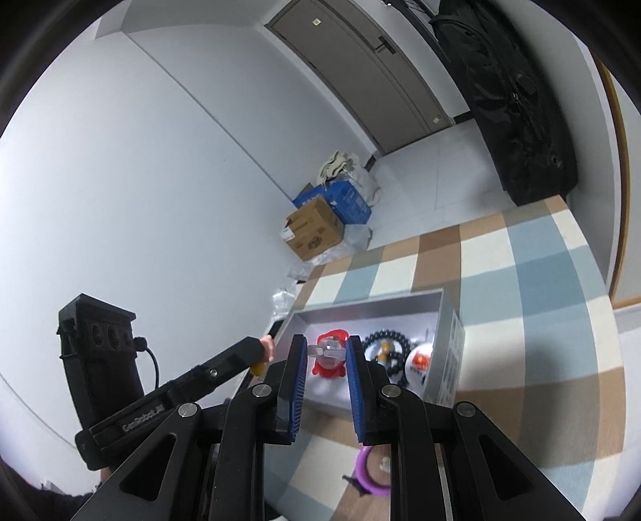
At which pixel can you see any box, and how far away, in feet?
(361, 309), 0.7 feet
